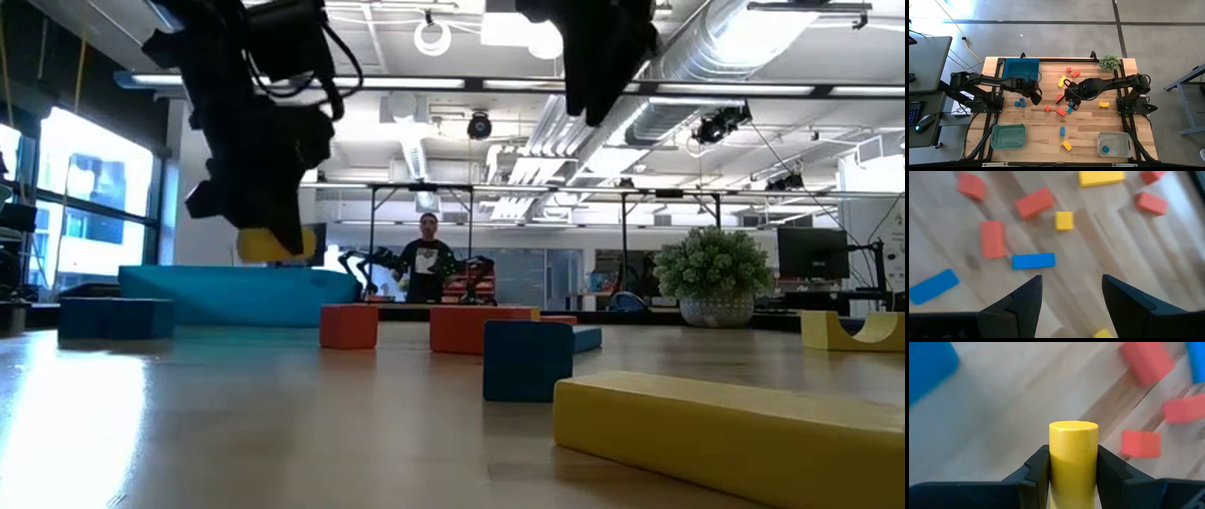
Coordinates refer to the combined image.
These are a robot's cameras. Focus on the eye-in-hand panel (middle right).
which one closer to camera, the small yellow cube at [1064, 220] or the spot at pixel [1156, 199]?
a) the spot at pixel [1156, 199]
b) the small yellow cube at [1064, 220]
b
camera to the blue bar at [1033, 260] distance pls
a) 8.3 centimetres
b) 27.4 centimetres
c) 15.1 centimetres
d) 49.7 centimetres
b
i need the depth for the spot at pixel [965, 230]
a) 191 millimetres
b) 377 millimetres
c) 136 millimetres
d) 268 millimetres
d
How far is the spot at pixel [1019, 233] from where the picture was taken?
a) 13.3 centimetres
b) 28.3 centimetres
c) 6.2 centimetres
b
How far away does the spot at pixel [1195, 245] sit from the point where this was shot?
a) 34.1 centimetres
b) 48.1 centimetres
a
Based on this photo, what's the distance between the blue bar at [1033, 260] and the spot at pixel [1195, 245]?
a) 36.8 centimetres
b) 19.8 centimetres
a
